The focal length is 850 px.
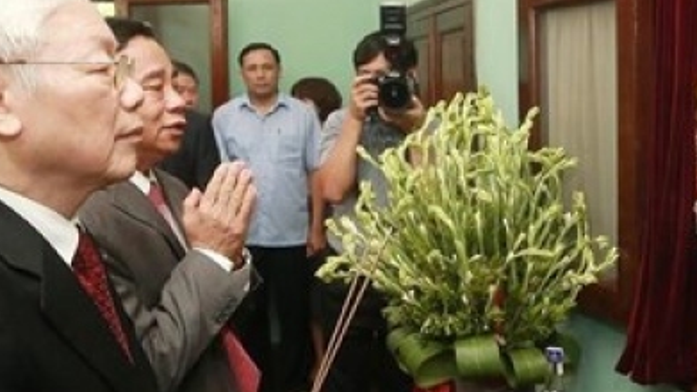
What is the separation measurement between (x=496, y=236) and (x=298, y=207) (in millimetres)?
2466

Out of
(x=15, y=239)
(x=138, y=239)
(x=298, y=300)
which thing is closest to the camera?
(x=15, y=239)

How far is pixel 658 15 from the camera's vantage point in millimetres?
1435

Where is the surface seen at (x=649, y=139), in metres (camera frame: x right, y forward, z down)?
(0.56, 1.53, -0.10)

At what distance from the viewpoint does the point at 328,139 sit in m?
3.16

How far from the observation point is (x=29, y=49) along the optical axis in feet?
3.12

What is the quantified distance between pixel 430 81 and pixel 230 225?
1.94 m

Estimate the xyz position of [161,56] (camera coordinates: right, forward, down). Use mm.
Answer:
(-363, 1713, -277)

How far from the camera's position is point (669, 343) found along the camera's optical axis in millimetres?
1480

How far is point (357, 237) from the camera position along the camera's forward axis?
5.79ft

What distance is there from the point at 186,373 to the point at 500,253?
62 cm

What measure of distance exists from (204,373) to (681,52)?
1.01 metres

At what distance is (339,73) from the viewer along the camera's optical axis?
202 inches

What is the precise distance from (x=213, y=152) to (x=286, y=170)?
1.12ft

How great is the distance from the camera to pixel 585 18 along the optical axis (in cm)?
182

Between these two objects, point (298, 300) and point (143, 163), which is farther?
point (298, 300)

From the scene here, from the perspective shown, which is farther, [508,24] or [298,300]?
[298,300]

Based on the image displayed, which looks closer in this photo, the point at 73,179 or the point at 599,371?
the point at 73,179

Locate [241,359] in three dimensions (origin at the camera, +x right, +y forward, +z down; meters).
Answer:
(-0.21, 1.77, 0.33)

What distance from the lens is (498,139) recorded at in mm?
1667

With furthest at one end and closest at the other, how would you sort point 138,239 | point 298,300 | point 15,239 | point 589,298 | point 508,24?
point 298,300 → point 508,24 → point 589,298 → point 138,239 → point 15,239

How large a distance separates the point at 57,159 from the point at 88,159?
0.10ft

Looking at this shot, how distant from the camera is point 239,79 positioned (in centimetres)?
504
